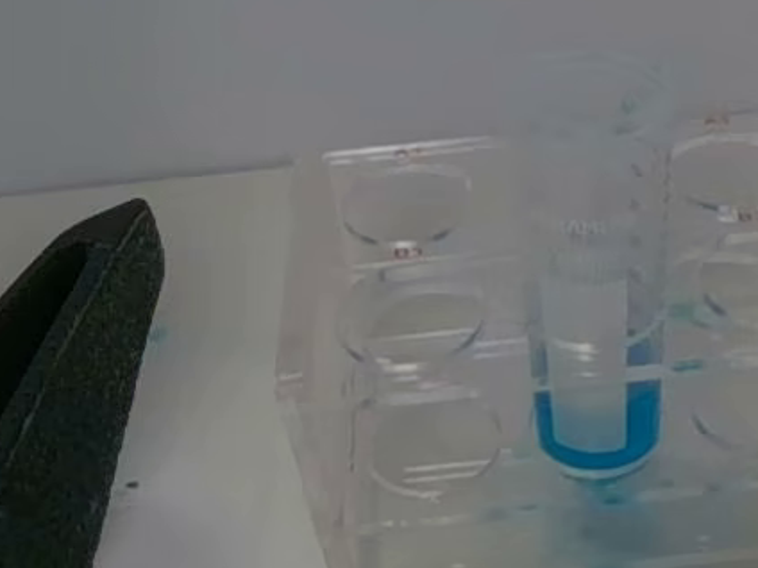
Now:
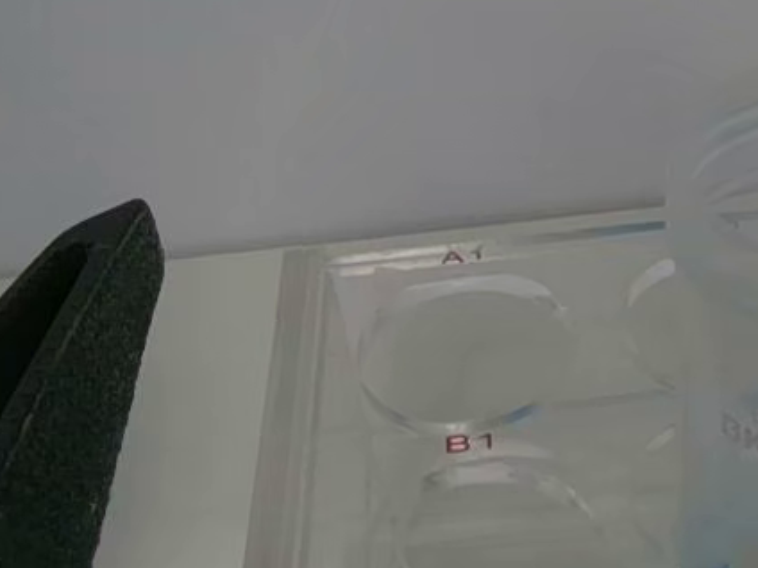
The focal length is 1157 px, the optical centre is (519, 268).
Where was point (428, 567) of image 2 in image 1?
[381, 337]
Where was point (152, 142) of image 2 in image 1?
[186, 58]
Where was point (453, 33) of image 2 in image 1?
out of view
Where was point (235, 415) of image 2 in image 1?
[245, 256]
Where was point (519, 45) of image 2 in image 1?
out of view
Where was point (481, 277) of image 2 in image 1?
[424, 157]
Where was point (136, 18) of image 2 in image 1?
out of view
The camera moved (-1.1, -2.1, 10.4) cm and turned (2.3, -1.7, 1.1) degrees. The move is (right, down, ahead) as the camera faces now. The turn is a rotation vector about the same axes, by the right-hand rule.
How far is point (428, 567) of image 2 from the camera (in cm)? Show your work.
Same point in image 1: (381, 337)
Lens distortion: small
With the camera's turn undone = (381, 337) rotated by (-2.3, 1.7, -1.1) degrees = (417, 386)
Shift in y = 386 - 567 = -181 px
Pixels from centre = 386 - 268 = 118 px
Depth = (focal length × move down - pixels from centre × move ahead) / shift = (1157 × (-2.1) - 118 × 10.4) / (-181) = (-2429.7 - 1227.2) / (-181) = -3656.9 / (-181) = 20.2 cm
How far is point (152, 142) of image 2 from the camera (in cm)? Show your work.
Same point in image 1: (186, 58)
Lens distortion: small
With the camera's turn undone = (186, 58) rotated by (-2.3, 1.7, -1.1) degrees = (221, 113)
Shift in x = 221 - 152 = 69 px
Pixels from centre = 221 - 519 = -298 px
Depth = (focal length × move right - pixels from centre × move ahead) / shift = (1157 × (-1.1) - (-298) × 10.4) / 69 = (-1272.7 - (-3099.2)) / 69 = 1826.5 / 69 = 26.5 cm
